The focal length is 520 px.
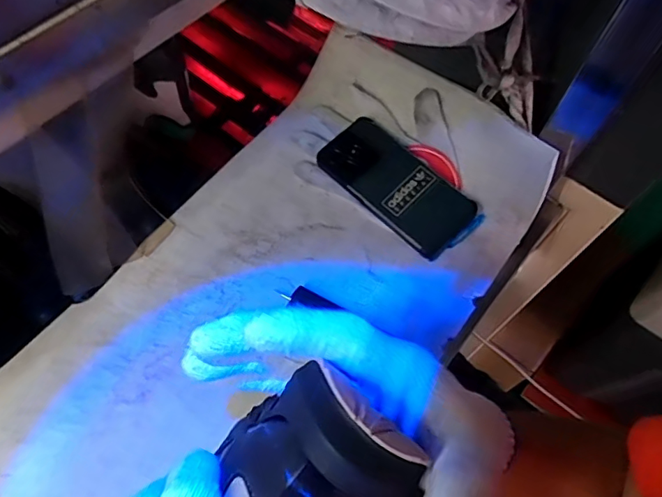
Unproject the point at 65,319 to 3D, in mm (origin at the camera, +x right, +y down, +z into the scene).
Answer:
(-245, 65, 482)

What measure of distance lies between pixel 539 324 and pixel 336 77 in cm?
54.7

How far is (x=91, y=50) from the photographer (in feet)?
1.115

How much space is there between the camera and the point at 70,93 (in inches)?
13.72

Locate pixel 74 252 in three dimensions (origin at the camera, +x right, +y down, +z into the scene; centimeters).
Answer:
(-22.6, 0.3, 46.1)

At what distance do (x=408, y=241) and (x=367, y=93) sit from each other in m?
0.183

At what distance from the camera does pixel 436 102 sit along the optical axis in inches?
21.80

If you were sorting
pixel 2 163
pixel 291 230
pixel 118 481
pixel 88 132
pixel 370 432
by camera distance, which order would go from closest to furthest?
pixel 370 432 → pixel 2 163 → pixel 88 132 → pixel 118 481 → pixel 291 230

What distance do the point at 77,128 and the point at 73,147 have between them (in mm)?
15

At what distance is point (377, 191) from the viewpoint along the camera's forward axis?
1.780 ft

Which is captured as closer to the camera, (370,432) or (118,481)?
(370,432)

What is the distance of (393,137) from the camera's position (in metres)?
0.575

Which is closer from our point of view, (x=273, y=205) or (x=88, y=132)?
(x=88, y=132)

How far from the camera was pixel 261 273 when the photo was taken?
515 mm

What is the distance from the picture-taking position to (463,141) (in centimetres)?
54.4

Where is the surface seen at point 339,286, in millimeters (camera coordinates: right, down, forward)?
(8, 37, 509)

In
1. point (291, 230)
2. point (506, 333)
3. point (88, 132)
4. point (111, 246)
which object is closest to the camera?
point (88, 132)

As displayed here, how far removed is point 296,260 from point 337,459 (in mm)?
321

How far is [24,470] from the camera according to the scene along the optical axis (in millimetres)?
424

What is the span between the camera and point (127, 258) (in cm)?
50.7

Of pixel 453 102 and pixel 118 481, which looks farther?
pixel 453 102

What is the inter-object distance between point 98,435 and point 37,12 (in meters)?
0.350

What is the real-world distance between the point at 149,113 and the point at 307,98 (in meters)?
0.180
